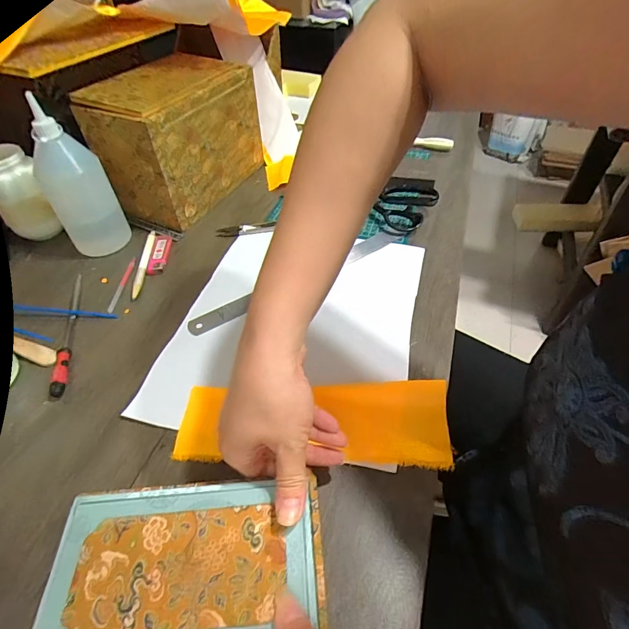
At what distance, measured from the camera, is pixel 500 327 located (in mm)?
1387

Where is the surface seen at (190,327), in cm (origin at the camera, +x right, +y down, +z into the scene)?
(-14.7, 1.5, 45.4)

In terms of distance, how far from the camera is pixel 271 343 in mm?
239

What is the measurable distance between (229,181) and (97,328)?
12.69 inches

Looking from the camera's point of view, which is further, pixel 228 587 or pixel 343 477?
pixel 343 477

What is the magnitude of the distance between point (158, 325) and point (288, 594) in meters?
0.327

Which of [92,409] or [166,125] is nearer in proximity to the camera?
[92,409]

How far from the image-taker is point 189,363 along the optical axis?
1.374 ft

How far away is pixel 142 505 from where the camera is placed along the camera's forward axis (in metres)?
0.270

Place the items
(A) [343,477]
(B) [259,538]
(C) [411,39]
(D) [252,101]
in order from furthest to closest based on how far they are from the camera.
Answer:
(D) [252,101], (A) [343,477], (B) [259,538], (C) [411,39]

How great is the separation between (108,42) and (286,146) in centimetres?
31.7

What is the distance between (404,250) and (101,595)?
477 mm

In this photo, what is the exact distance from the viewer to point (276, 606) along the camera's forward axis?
0.227m

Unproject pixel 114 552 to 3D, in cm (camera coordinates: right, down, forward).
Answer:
(-13.1, 15.5, 25.0)

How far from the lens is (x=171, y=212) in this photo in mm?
564

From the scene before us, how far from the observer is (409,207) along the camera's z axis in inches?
22.78

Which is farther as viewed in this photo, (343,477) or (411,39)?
(343,477)

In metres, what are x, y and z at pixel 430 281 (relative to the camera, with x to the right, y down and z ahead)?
(0.147, -0.041, 0.485)

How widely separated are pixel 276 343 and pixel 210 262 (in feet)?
1.118

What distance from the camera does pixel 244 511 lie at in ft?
0.870

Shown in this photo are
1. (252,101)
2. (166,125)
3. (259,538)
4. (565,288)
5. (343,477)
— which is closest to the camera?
(259,538)

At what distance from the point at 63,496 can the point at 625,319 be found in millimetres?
412

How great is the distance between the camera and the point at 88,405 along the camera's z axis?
1.238 feet
